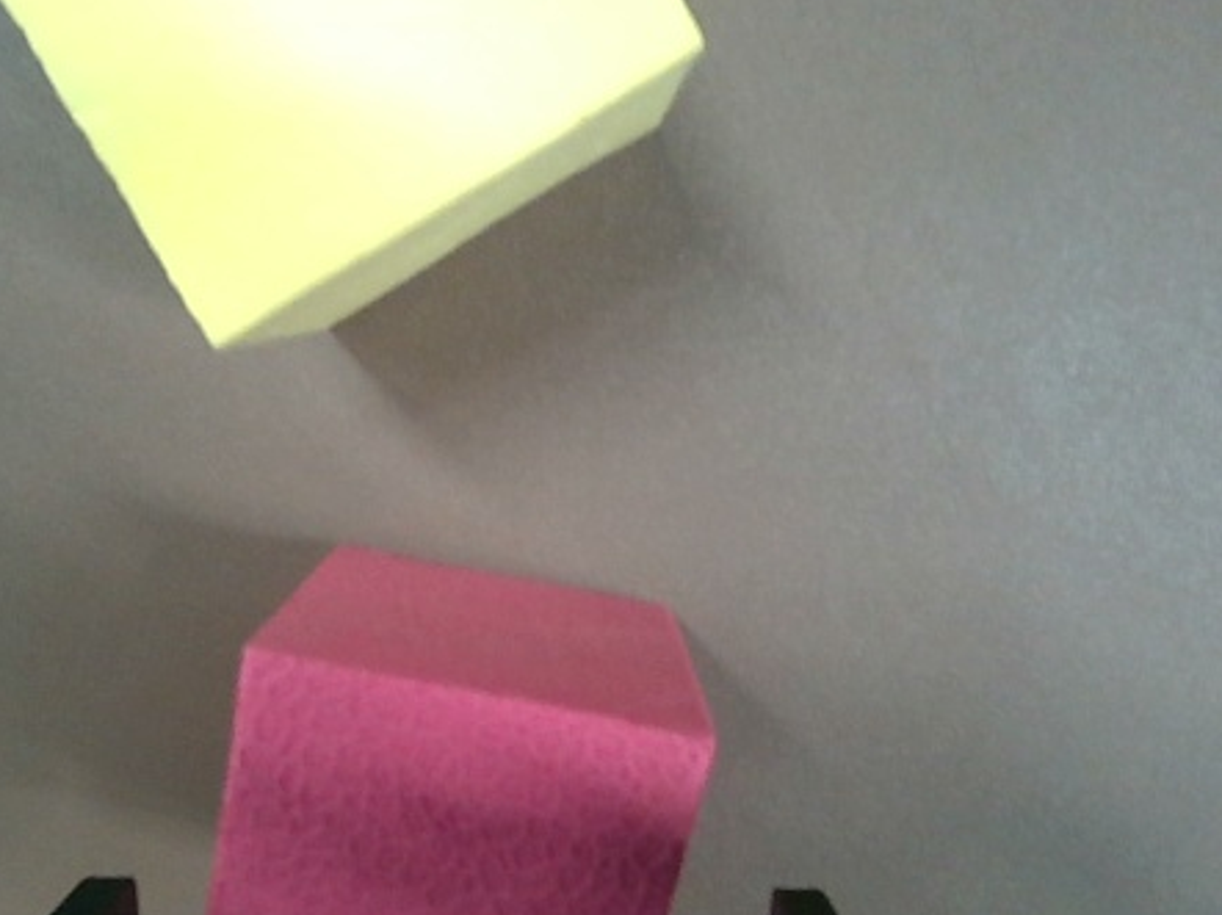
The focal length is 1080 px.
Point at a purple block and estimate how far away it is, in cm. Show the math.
Pixel: (474, 753)
Endpoints: (224, 794), (675, 878)
Size in pixels = √((675 − 224)² + (878 − 794)²) = 459 px
True size ≈ 5.7 cm
Depth = focal length × true size ÷ size in pixels = 1080 × 5.7 ÷ 459 = 13.4 cm
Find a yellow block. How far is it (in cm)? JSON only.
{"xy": [327, 67], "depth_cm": 11.5}
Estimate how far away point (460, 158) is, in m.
0.12
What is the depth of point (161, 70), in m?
0.12
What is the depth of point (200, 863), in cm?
20.1
